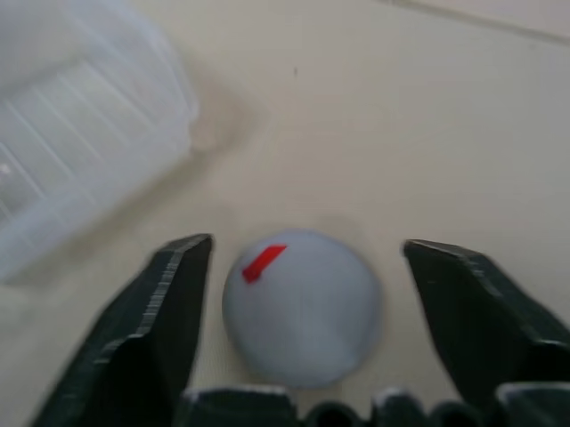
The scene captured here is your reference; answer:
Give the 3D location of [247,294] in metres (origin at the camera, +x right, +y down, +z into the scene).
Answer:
(-0.010, 0.026, 0.112)

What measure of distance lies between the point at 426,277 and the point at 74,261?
126mm

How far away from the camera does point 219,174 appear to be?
0.154 m

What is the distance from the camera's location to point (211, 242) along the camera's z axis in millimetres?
97

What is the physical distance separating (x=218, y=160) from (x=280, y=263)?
63mm

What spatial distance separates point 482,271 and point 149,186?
0.410 feet

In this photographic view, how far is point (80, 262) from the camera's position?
0.135 metres

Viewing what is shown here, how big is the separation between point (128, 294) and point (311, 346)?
0.059 meters

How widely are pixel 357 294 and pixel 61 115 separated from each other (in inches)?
6.30

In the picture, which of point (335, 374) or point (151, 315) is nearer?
point (151, 315)

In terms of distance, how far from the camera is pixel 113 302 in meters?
0.063

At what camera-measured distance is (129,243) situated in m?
0.138

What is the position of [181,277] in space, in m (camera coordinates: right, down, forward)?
(-0.020, 0.013, 0.073)

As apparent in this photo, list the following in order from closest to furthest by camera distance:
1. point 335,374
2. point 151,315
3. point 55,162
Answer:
point 151,315
point 335,374
point 55,162

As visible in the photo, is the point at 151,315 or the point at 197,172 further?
the point at 197,172

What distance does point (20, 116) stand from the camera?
6.60 inches

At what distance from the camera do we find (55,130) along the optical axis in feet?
0.538

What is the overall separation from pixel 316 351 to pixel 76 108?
6.29 inches

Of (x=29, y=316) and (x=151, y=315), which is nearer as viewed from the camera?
(x=151, y=315)

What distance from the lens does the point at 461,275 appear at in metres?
0.074

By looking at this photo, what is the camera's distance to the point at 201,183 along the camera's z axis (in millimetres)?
151

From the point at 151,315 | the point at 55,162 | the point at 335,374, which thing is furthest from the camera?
the point at 55,162

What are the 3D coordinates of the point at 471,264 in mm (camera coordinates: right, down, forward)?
(40, 11, 73)
